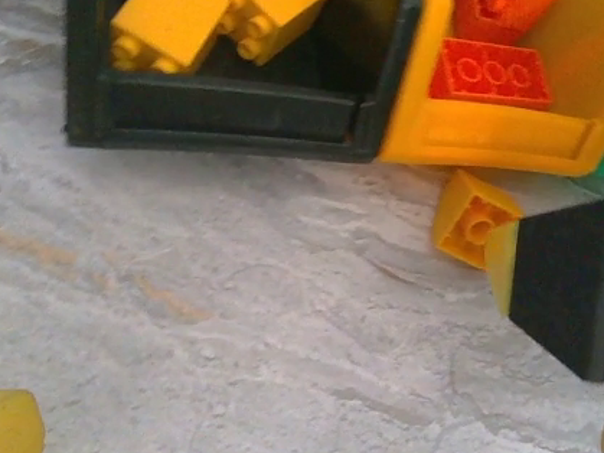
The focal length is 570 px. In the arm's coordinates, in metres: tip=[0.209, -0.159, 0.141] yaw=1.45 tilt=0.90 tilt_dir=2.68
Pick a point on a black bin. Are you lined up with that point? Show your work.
Black bin: pixel (317, 101)
Where the gripper would land if lowered straight down: (186, 431)
Error right in the picture ≈ 0.032 m
Error up in the picture ≈ 0.117 m
Picture right, in the arm's axes = (cos(yaw), sin(yaw)) = (cos(1.45), sin(1.45)) = (0.121, 0.993)
Picture up, in the arm's axes = (-sin(yaw), cos(yaw)) = (-0.993, 0.121)
Move = error right × picture right + error up × picture up = 0.032 × (0.121, 0.993) + 0.117 × (-0.993, 0.121) = (-0.112, 0.046) m
New position = tip + move = (0.209, -0.159) + (-0.112, 0.046) = (0.097, -0.113) m
Length of the move = √((-0.112)² + 0.046²) = 0.121 m
Lined up (within 0.02 m)? 0.121 ≥ 0.02, so no
